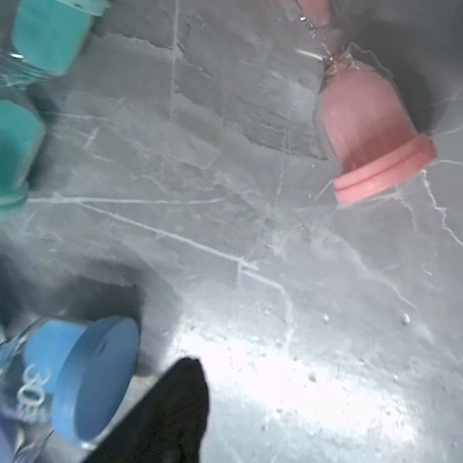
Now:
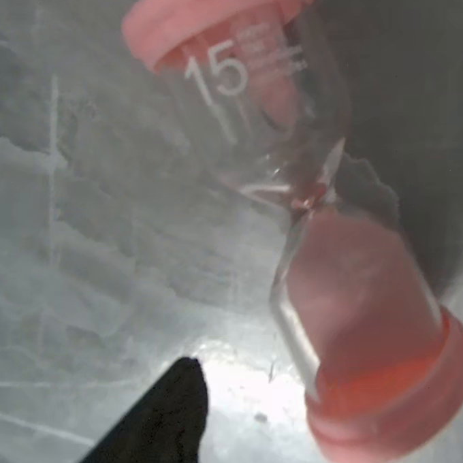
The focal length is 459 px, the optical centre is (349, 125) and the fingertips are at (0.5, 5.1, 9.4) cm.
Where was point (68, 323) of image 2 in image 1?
[180, 160]
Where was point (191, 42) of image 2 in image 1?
out of view
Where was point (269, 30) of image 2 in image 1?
out of view
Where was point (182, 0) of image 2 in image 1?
out of view
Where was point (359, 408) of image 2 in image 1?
[362, 164]
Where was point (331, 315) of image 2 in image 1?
[347, 119]
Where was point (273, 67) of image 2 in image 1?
out of view
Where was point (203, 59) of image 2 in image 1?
out of view
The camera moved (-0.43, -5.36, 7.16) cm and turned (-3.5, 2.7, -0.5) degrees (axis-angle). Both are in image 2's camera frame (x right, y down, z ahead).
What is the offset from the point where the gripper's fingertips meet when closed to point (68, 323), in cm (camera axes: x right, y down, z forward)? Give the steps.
Match in image 1: (180, 160)
Lens distortion: small
Without the rotation = (180, 160) rotated by (3.5, -2.7, 0.5) degrees = (155, 131)
Disparity in y = 131 − 323 = -192 px
Pixels from centre = 131 − 125 = 6 px
Depth = (focal length × move down − pixels from centre × move ahead) / disparity = (459 × (-5.36) − 6 × 7.16) / (-192) = (-2460.24 − 42.96) / (-192) = -2503.2 / (-192) = 13.0 cm
Right of the camera ≈ -8.0 cm
Down from the camera ≈ 5.3 cm
From the fingertips = (right, down, depth) − fingertips = (-8.0, 5.3, 13.0) − (0.5, 5.1, 9.4) = (-8.5, 0.2, 3.6) cm
Between the fingers? no
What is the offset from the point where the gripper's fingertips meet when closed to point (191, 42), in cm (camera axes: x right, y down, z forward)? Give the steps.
Match in image 1: out of view, so can't triangulate
Depth ≈ 9.4 cm
Right of the camera = (x − centre x) × depth / focal length = (191 − 349) × 9.4 / 459 = -3.2 cm
Down from the camera = (y − centre y) × depth / focal length = (42 − 125) × 9.4 / 459 = -1.7 cm
From the fingertips = (right, down, depth) − fingertips = (-3.2, -1.7, 9.4) − (0.5, 5.1, 9.4) = (-3.7, -6.8, 0.0) cm
Between the fingers? no
